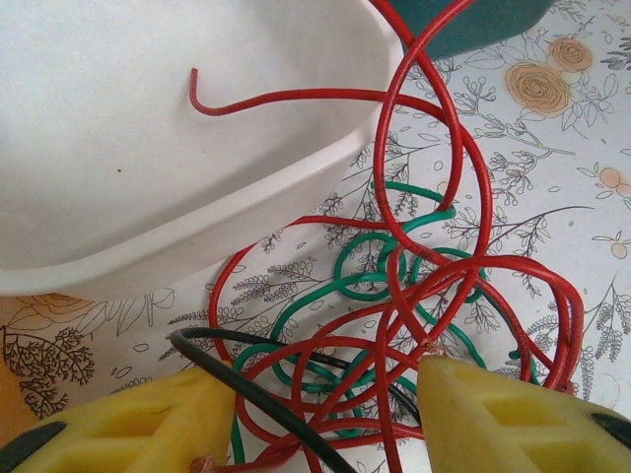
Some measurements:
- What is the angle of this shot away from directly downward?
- Around 23°
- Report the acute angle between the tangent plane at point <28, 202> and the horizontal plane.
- Around 21°
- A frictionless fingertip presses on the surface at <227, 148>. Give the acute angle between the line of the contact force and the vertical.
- Around 1°
